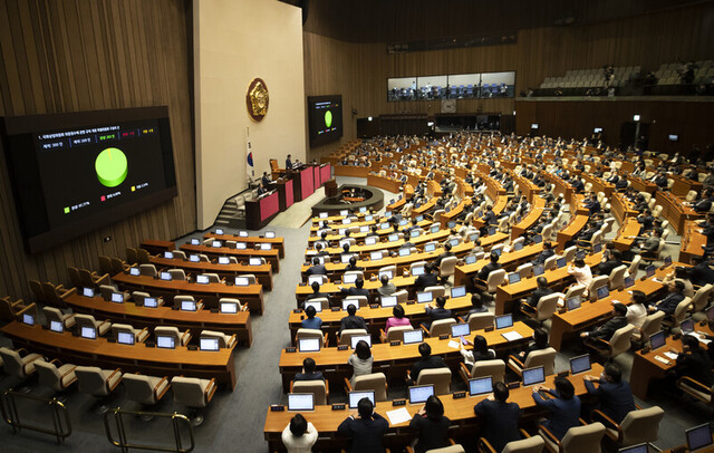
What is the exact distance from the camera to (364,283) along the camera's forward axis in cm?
910

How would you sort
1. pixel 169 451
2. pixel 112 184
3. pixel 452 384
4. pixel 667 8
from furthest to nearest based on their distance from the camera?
pixel 667 8
pixel 112 184
pixel 452 384
pixel 169 451

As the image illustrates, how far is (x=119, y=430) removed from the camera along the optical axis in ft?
18.5

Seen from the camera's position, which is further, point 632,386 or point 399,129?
point 399,129

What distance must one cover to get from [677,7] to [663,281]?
78.9ft

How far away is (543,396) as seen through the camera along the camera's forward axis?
17.4 feet

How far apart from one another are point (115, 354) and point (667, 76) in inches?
1110

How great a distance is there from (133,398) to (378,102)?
33522 mm

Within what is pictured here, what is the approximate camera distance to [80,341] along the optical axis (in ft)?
23.2

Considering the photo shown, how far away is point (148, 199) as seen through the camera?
1320 centimetres

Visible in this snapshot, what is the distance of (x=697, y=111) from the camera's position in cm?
2023

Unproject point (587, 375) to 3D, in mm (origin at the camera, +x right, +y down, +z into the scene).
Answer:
(2995, 1936, 5699)

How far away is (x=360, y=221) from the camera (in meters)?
15.4

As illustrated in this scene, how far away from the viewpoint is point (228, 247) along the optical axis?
40.9ft

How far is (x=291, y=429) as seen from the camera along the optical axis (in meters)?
4.54

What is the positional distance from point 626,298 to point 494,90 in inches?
1140

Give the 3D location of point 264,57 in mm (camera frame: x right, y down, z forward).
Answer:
(-4107, -7542, 19562)

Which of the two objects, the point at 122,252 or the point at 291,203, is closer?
the point at 122,252

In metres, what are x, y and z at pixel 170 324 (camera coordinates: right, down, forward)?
(-3.40, 1.78, 7.98)

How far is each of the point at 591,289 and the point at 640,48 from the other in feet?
84.0

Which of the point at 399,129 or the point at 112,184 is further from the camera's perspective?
the point at 399,129

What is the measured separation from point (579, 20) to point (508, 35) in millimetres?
4806

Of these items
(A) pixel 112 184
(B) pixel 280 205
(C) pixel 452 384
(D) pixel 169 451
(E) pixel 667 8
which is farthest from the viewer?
(E) pixel 667 8
